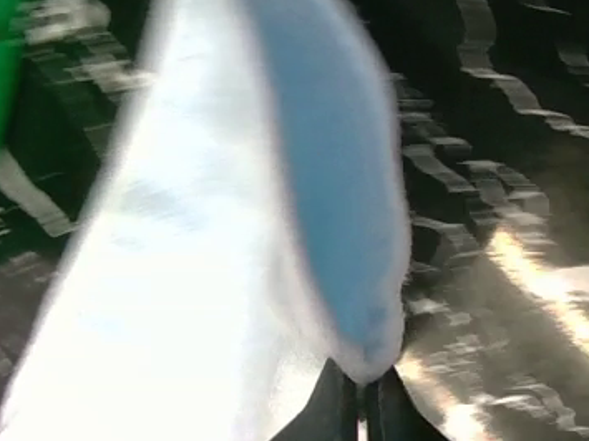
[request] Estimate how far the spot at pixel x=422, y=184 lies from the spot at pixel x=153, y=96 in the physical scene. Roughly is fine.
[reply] About 0.11m.
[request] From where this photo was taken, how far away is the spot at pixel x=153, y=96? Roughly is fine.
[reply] About 0.25m.
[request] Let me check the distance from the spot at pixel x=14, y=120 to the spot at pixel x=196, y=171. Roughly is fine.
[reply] About 0.10m.
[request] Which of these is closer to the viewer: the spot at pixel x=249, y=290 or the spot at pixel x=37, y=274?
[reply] The spot at pixel x=249, y=290.
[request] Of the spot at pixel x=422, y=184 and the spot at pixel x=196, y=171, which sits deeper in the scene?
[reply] The spot at pixel x=196, y=171.
